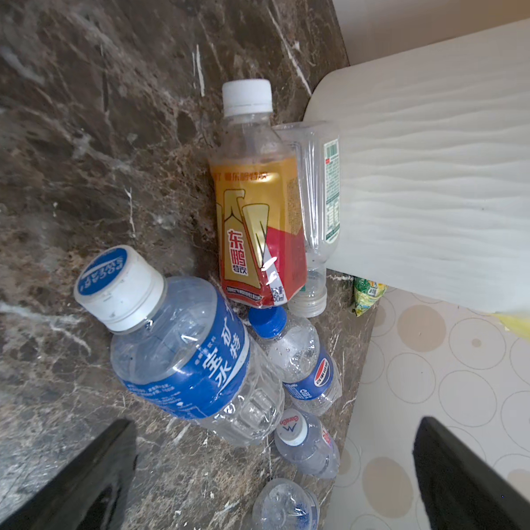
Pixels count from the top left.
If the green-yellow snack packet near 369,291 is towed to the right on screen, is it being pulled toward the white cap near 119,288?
no
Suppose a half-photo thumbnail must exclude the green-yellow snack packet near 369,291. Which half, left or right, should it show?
left
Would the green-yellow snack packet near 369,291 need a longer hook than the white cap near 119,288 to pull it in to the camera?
yes
